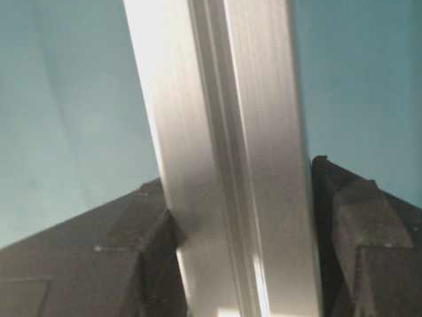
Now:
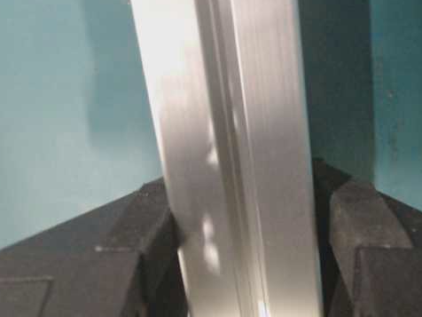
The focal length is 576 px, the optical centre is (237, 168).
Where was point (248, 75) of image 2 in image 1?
moved
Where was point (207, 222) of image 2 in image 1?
moved
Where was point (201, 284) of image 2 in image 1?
moved
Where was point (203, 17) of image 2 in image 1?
moved
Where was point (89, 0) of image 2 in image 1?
out of view
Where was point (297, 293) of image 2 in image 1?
moved
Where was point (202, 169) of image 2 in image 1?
moved
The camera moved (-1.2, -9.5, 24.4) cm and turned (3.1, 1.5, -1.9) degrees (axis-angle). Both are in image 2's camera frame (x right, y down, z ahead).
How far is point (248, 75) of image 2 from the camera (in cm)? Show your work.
Match in image 1: it moved, so can't triangulate
Depth ~ 11.1 cm
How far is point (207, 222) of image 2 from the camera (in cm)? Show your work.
Match in image 1: it moved, so can't triangulate
Depth ~ 12.0 cm
